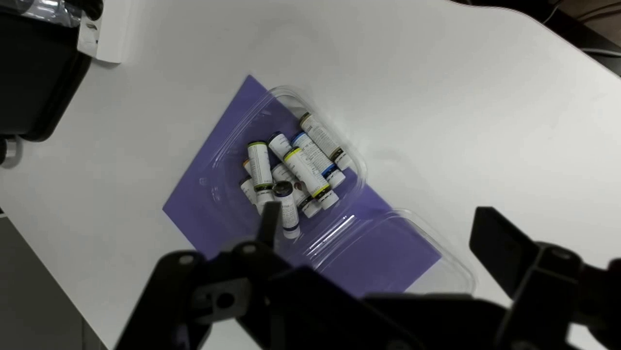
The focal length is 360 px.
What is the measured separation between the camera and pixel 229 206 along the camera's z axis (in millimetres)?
509

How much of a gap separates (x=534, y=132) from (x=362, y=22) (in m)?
0.216

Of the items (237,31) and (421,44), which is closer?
(421,44)

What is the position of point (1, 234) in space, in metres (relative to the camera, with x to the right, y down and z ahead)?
(-1.109, 0.204, 1.269)

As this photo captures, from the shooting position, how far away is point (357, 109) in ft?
1.374

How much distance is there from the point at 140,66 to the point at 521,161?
1.735 ft

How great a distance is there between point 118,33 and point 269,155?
309 millimetres

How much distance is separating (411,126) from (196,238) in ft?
1.168

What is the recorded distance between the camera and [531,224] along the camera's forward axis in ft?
1.200

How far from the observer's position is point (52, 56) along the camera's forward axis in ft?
1.824

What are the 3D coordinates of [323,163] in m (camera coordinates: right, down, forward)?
(0.012, -0.015, 0.417)

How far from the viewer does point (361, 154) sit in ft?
1.394

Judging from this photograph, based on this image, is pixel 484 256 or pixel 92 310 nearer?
pixel 484 256

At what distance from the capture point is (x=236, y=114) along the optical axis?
0.483m

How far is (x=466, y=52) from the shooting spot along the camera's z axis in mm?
367

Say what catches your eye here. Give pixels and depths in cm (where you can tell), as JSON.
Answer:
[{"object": "shallow clear plastic box", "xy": [233, 155]}, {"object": "flat purple sheet", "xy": [186, 209], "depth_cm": 54.4}]

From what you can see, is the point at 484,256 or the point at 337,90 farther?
the point at 337,90

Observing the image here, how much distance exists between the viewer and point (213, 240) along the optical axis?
53.1cm
